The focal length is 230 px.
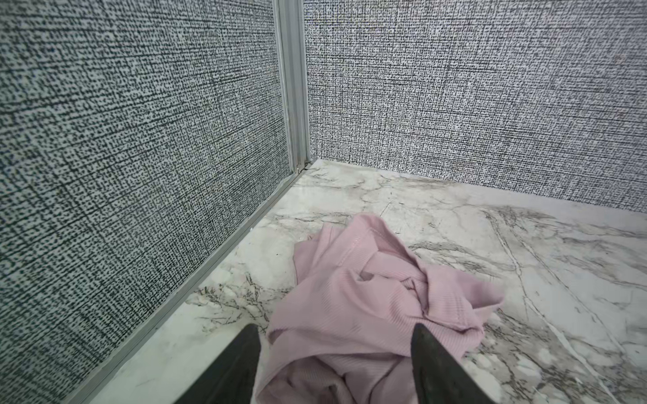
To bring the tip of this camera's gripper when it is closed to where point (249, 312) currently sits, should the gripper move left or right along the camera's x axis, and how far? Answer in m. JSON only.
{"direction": "left", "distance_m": 0.085}

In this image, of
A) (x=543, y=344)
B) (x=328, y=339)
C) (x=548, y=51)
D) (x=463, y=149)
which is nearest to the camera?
(x=328, y=339)

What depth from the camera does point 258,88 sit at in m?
0.399

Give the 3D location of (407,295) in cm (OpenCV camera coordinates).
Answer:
(6.0, 6.6, 18.3)

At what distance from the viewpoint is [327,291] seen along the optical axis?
16.6cm

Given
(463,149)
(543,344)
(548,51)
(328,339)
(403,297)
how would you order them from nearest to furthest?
(328,339) → (403,297) → (543,344) → (548,51) → (463,149)

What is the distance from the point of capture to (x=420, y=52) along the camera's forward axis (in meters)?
0.394

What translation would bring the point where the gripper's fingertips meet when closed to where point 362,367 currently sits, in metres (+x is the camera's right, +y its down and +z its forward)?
(0.021, 0.052, 0.061)

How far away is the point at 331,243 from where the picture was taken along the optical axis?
0.220 meters

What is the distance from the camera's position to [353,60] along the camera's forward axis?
17.04 inches

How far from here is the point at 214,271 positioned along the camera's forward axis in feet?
0.889

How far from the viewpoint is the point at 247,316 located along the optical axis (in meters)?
0.228

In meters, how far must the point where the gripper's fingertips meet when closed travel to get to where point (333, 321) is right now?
0.066

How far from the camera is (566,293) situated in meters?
0.251

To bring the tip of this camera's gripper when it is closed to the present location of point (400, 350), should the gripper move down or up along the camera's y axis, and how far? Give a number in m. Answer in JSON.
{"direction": "down", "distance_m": 0.040}

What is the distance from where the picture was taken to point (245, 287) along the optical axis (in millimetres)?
254

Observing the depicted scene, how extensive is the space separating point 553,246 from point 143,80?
53.1cm

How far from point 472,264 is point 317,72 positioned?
42.7 cm

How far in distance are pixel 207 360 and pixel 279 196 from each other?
0.248 meters

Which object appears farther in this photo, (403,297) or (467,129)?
(467,129)

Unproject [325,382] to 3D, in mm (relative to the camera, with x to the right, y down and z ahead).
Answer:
(-6, 119, 164)

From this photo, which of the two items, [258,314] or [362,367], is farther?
[258,314]

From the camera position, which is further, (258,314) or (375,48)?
(375,48)

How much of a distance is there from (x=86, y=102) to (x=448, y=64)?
1.574ft

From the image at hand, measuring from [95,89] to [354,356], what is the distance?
0.301 metres

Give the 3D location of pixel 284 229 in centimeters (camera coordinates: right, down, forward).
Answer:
(-7.0, 3.0, 33.0)

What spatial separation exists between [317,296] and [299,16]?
459 millimetres
